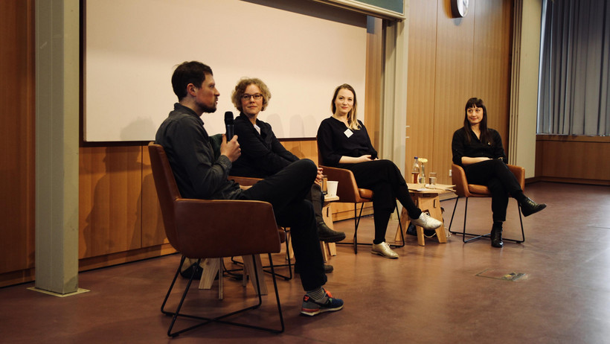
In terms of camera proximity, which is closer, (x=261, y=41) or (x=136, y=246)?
(x=136, y=246)

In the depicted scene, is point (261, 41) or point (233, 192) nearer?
point (233, 192)

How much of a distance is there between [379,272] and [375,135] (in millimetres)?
2610

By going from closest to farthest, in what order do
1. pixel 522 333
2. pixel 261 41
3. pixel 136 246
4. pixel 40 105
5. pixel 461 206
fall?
pixel 522 333, pixel 40 105, pixel 136 246, pixel 261 41, pixel 461 206

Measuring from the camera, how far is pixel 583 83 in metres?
10.3

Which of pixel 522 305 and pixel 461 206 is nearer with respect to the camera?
pixel 522 305

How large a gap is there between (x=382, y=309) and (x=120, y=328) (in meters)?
1.32

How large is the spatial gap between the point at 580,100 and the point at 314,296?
29.3 feet

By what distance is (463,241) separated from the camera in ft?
16.7

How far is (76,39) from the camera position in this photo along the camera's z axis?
126 inches

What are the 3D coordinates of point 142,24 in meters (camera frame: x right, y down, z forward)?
(-1.09, -0.99, 3.94)

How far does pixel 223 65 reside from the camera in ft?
14.8

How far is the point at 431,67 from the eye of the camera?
290 inches

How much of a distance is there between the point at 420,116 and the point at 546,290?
3.87 meters

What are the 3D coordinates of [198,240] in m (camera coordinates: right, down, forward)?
(-0.47, 0.31, 2.64)

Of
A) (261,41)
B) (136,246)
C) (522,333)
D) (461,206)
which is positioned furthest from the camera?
(461,206)

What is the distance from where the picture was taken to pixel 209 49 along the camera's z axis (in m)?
4.39

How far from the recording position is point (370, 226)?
5781 millimetres

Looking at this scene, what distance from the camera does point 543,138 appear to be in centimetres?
1075

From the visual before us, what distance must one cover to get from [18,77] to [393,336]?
2.49 metres

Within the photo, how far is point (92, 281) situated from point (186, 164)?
138 centimetres

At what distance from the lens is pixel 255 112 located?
161 inches

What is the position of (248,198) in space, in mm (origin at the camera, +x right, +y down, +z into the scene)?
(-276, 128, 2867)
